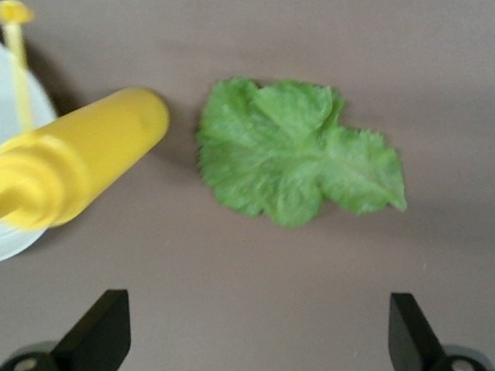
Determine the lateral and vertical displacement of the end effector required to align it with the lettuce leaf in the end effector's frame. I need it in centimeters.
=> Right 0.2 cm, up 2.9 cm
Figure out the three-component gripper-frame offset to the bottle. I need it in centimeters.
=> Left 9.7 cm, up 4.2 cm, forward 3.8 cm
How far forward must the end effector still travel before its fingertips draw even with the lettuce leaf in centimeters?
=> 17.6 cm
